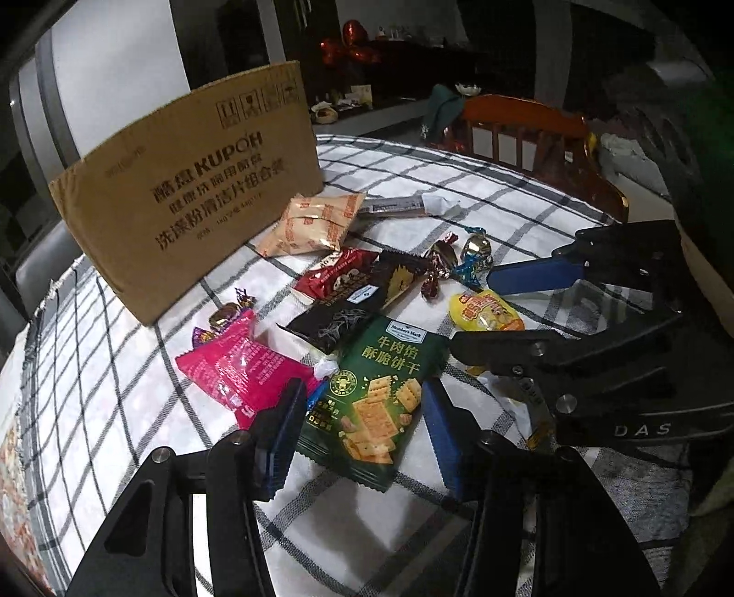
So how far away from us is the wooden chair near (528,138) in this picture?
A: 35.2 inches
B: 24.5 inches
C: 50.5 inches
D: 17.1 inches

D

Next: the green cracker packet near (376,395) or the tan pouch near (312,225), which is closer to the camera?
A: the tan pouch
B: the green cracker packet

B

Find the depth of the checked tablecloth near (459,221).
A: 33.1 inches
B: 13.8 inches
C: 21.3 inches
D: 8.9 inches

D

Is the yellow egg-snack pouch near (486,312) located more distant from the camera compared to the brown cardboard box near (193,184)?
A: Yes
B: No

B

